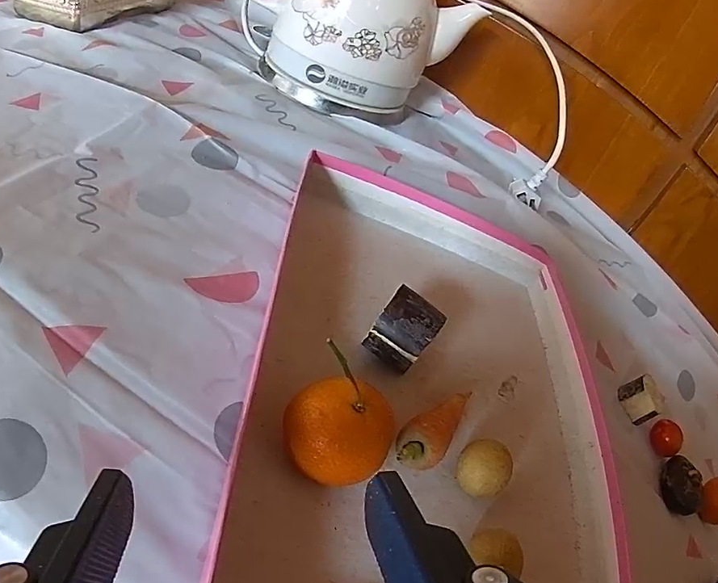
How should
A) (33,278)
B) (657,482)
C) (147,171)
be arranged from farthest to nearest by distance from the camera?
(657,482) > (147,171) > (33,278)

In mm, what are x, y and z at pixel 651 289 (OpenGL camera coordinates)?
(333, 12, -491)

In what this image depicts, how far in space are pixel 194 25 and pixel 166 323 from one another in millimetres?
428

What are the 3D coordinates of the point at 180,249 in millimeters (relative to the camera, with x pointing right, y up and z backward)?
(-87, 22, -235)

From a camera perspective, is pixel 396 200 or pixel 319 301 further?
pixel 396 200

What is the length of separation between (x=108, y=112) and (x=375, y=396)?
0.264 metres

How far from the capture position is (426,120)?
0.516 meters

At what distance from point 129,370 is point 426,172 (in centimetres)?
28.4

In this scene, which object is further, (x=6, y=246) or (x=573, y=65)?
(x=573, y=65)

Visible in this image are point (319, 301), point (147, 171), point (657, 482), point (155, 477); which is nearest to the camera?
point (155, 477)

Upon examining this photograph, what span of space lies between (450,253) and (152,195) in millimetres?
194

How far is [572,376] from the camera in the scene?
27.7 centimetres

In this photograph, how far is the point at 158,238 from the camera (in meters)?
0.234

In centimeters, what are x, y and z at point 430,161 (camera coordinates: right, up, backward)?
(6.2, 10.8, -40.1)

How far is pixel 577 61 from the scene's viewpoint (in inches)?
18.42

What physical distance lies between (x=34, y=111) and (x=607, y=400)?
0.447 meters

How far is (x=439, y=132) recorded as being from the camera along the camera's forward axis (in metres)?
0.508

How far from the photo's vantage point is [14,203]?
0.678 feet

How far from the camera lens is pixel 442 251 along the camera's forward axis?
0.332m

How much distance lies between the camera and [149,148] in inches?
11.13

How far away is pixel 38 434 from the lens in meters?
0.141

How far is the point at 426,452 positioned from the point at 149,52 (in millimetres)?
404

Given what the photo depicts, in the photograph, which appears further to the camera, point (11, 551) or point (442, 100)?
point (442, 100)
